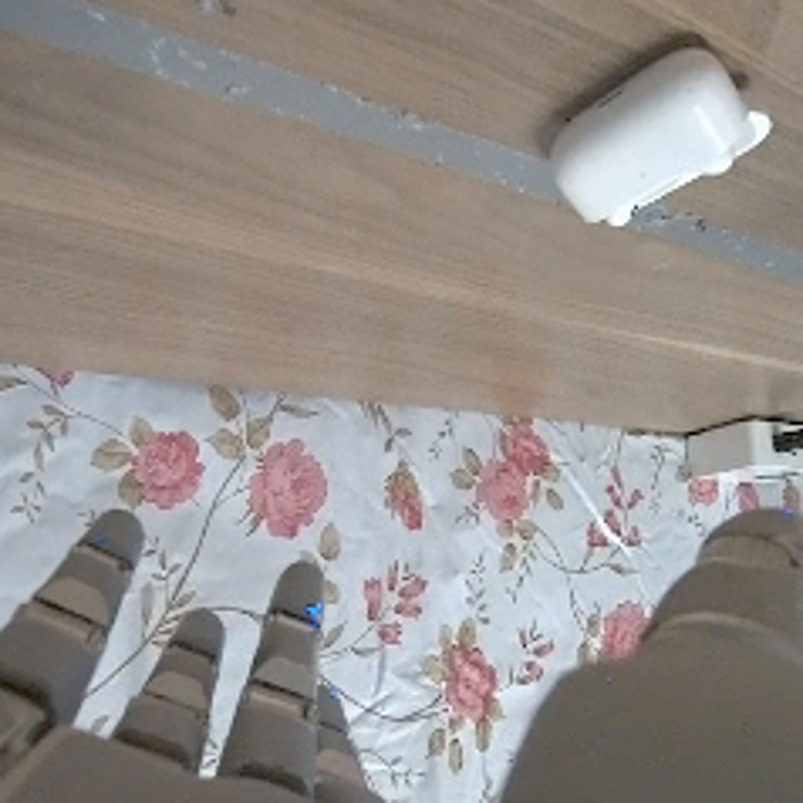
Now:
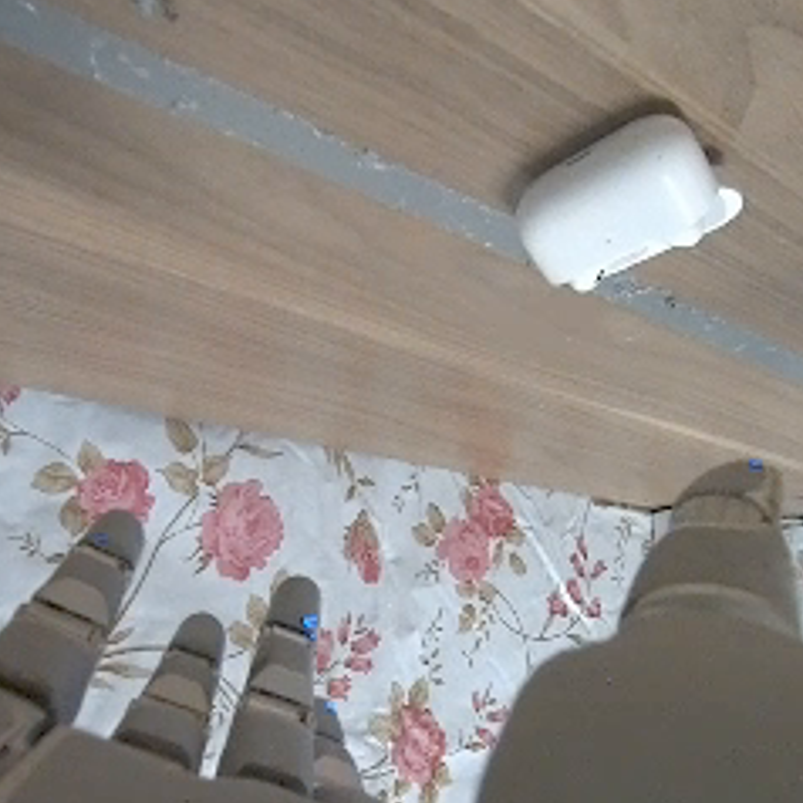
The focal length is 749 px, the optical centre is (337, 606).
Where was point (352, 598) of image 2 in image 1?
[397, 547]
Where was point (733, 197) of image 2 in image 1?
[762, 120]
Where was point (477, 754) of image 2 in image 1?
[528, 689]
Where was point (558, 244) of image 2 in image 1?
[591, 183]
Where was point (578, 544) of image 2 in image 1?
[614, 476]
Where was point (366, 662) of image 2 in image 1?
[414, 607]
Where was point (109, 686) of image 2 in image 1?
hidden
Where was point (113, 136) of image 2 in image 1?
[169, 126]
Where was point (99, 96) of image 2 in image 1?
[159, 90]
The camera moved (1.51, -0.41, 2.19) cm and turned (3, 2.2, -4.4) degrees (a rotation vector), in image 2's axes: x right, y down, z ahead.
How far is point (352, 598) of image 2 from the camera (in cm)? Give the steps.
Same point in image 1: (397, 547)
Lens distortion: small
Corrected for the turn = (397, 547) rotated by (-3, -2.2, 4.4) degrees = (371, 590)
Disparity in x = 371 − 352 = 19 px
Pixels from centre = 371 − 337 = 34 px
Depth = (focal length × move right − pixels from centre × move ahead) ÷ disparity = (749 × 1.51 − 34 × 2.19) ÷ 19 = (1130.99 − 74.46) ÷ 19 = 1056.53 ÷ 19 = 55.6 cm
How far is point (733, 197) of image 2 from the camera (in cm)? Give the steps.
Same point in image 1: (762, 120)
Lens distortion: small, but non-square pixels can throw off triangulation
Depth ≈ 23.8 cm
